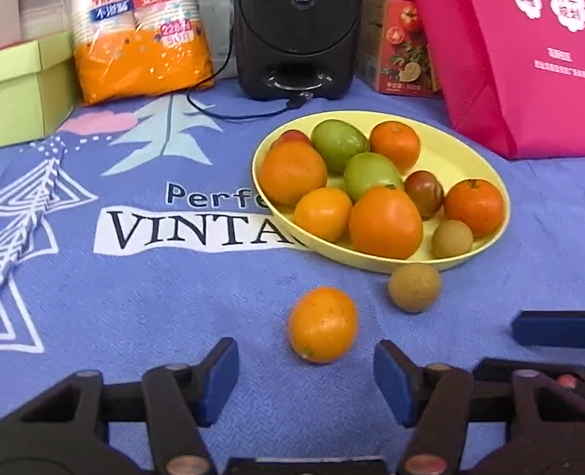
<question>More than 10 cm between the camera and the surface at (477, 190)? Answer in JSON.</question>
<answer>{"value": true}</answer>
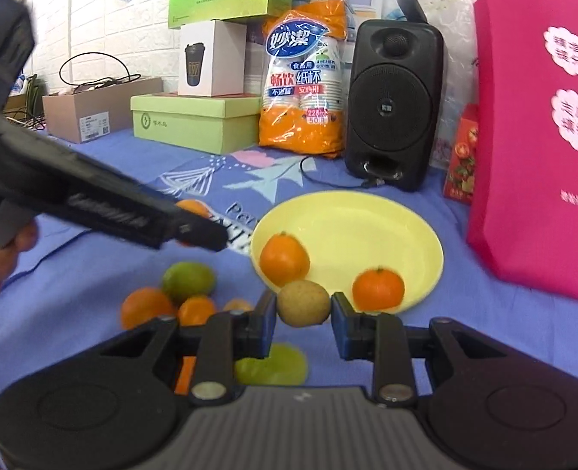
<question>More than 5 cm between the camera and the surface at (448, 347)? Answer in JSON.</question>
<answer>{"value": true}</answer>
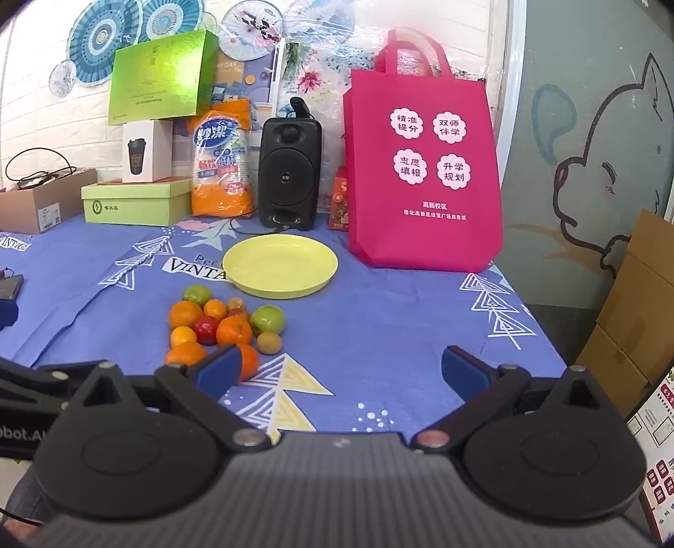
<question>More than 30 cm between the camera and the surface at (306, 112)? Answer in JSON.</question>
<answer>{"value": true}</answer>
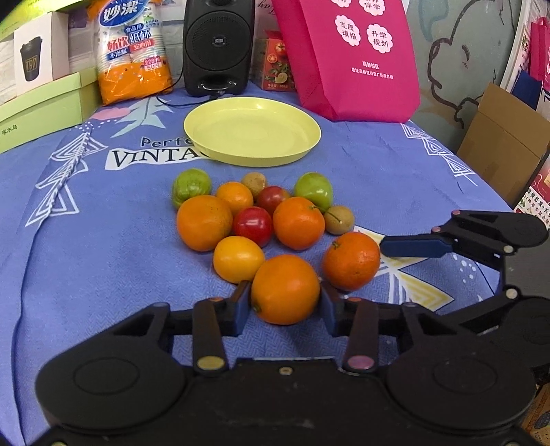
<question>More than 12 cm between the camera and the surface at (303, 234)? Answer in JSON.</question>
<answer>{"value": true}</answer>
